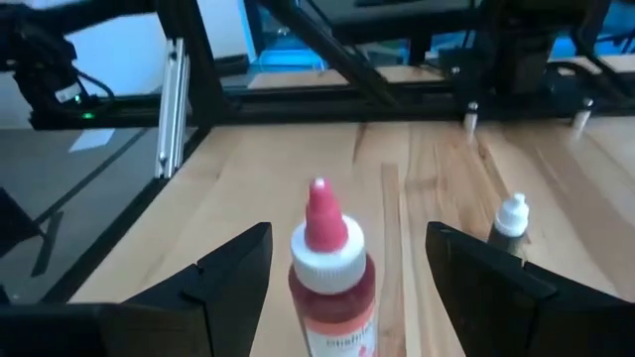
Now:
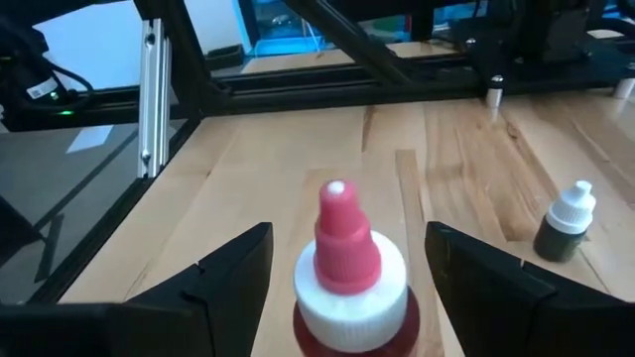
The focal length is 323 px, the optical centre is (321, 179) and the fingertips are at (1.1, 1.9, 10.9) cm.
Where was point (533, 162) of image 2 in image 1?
[496, 178]
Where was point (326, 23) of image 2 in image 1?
[324, 47]
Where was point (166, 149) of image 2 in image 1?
[180, 153]
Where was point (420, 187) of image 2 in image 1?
[399, 196]
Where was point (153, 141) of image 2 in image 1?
[170, 145]
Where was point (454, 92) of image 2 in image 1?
[437, 115]
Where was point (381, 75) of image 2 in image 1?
[373, 97]
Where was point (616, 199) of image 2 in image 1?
[558, 212]
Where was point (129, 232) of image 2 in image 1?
[143, 230]
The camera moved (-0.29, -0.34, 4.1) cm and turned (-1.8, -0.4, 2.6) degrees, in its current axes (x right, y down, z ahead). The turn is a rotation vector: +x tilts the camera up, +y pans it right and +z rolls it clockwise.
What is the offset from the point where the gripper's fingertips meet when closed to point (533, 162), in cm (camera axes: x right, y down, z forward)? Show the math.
Same point in image 1: (496, 178)
Lens distortion: small
Without the rotation = (496, 178) rotated by (1.8, 0.4, -2.6) degrees = (499, 160)
Shift in x = 499 - 533 = -34 px
Pixels from centre = 499 - 321 = 178 px
Depth = (focal length * move right - pixels from centre * move ahead) / shift = (323 * (-0.29) - 178 * 4.1) / (-34) = (-93.67 - 729.8) / (-34) = -823.47 / (-34) = 24.2 cm
Right of the camera = (x - centre x) * depth / focal length = (533 - 321) * 24.2 / 323 = 15.9 cm
Down from the camera = (y - centre y) * depth / focal length = (162 - 179) * 24.2 / 323 = -1.3 cm
From the fingertips = (right, down, depth) - fingertips = (15.9, -1.3, 24.2) - (1.1, 1.9, 10.9) = (14.8, -3.2, 13.3) cm
Is that point where the fingertips would close? no
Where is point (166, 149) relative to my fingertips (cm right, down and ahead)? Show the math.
Same point in image 1: (180, 153)
Lens distortion: small
Without the rotation = (180, 153) rotated by (1.8, 0.4, -2.6) degrees = (181, 149)
Shift in x = 181 - 166 = 15 px
Pixels from centre = 181 - 321 = -140 px
Depth = (focal length * move right - pixels from centre * move ahead) / shift = (323 * (-0.29) - (-140) * 4.1) / 15 = (-93.67 - (-574)) / 15 = 480.33 / 15 = 32.0 cm
Right of the camera = (x - centre x) * depth / focal length = (166 - 321) * 32.0 / 323 = -15.4 cm
Down from the camera = (y - centre y) * depth / focal length = (149 - 179) * 32.0 / 323 = -3.0 cm
From the fingertips = (right, down, depth) - fingertips = (-15.4, -3.0, 32.0) - (1.1, 1.9, 10.9) = (-16.5, -4.9, 21.1) cm
Is that point where the fingertips would close? no
